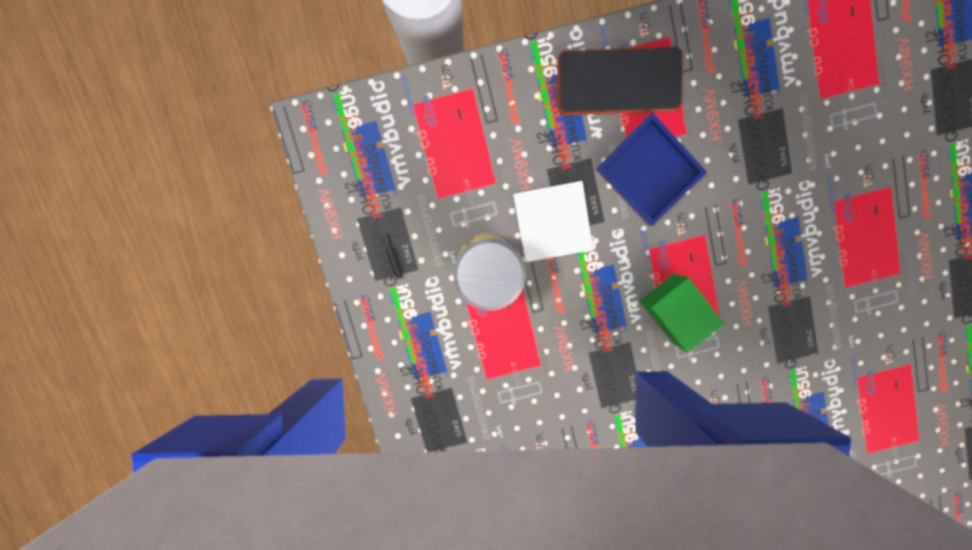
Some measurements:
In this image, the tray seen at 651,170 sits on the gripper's right.
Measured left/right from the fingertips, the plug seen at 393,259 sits 4.3 inches left.
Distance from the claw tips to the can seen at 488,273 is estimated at 9.2 inches.
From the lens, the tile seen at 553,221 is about 18.9 inches away.
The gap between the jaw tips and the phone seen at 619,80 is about 17.2 inches.
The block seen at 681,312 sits 15.7 inches from the gripper's fingertips.
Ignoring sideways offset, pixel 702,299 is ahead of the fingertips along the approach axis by 12.9 inches.
